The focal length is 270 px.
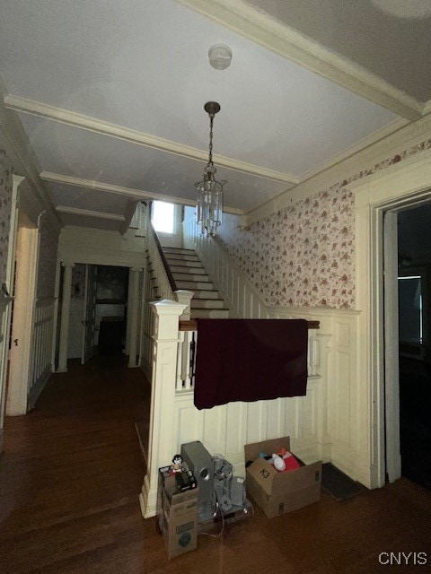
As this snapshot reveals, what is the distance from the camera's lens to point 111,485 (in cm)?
196

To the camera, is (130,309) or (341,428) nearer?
(341,428)

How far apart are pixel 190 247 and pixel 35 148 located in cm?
441

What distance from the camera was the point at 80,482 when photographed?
1.98 m

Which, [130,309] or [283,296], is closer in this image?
[283,296]

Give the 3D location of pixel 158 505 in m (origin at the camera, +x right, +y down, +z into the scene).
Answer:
(-0.35, 1.35, 1.65)

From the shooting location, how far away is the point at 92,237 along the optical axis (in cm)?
526

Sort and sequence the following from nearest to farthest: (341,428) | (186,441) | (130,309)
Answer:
(186,441) < (341,428) < (130,309)

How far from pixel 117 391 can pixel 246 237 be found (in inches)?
117

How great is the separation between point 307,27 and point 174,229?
6.33 m

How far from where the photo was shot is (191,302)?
170 inches

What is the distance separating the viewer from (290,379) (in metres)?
2.18

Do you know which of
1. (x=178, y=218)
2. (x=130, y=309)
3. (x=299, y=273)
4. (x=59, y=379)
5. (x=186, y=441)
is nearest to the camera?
(x=186, y=441)

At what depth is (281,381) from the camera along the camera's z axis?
2.14 metres

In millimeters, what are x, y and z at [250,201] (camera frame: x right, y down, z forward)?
(461, -1114, 3484)

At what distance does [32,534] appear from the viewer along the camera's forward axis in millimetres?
1531

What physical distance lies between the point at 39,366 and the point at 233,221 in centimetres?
361

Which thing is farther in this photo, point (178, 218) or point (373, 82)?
point (178, 218)

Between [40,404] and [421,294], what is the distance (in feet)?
19.3

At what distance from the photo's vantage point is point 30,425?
2.83 meters

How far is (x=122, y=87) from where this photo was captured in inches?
63.5

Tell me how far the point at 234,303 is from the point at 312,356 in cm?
191

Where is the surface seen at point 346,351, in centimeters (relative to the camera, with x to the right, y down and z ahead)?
(111, 54, 227)
